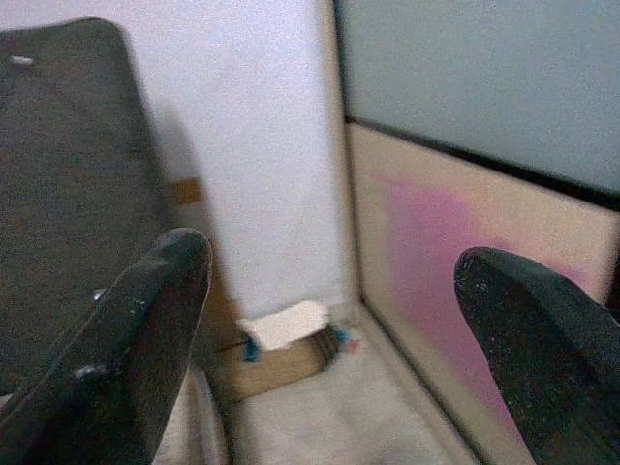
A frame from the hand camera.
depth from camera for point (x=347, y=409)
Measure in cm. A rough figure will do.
The depth of point (x=347, y=409) is 97cm.

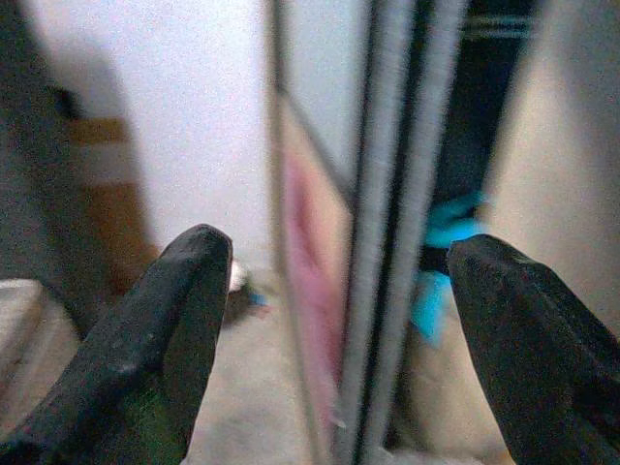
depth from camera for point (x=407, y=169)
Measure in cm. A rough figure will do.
The depth of point (x=407, y=169) is 34cm.

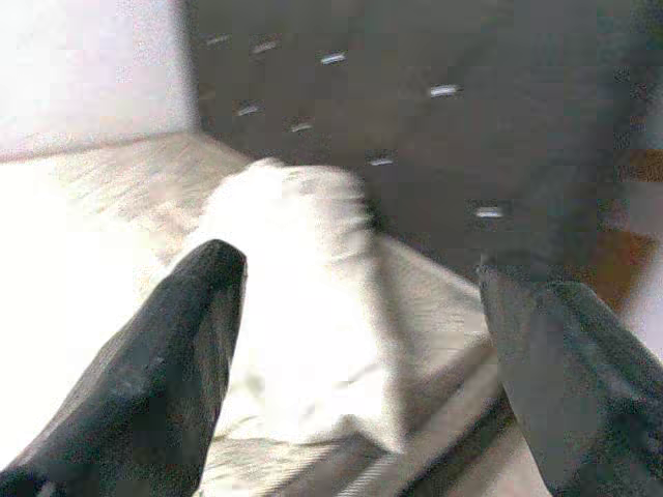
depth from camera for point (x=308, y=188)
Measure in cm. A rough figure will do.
The depth of point (x=308, y=188) is 73cm.

